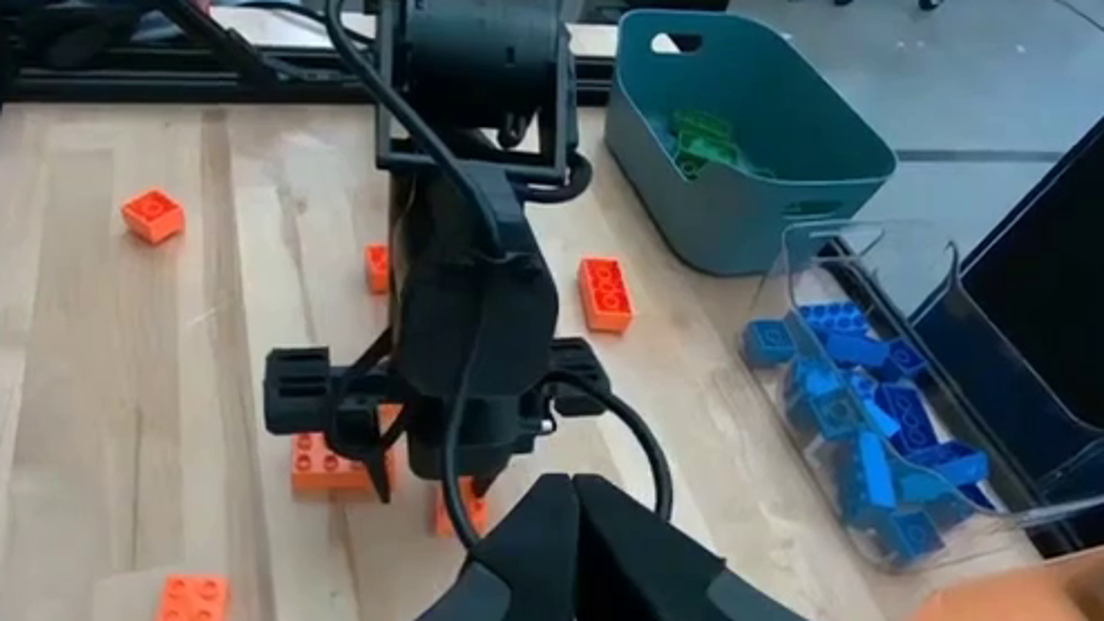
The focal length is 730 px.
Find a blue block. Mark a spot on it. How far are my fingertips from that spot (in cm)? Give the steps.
Where the fingertips would meet: pixel (580, 495), depth ≈ 10.9 cm
Blue block: pixel (899, 400), depth ≈ 56.1 cm
Ahead = object depth - fingertip depth = 56.1 - 10.9 = 45.2 cm
Right of the fingertips ≈ 29.2 cm
Down from the fingertips ≈ 0.5 cm
Straight-line distance = √(ahead² + right² + down²) = √(45.2² + 29.2² + 0.5²) = 53.8 cm
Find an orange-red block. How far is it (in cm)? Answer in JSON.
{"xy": [602, 278], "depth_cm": 59.7}
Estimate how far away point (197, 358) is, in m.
0.499
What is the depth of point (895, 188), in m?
2.447
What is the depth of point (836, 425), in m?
0.522
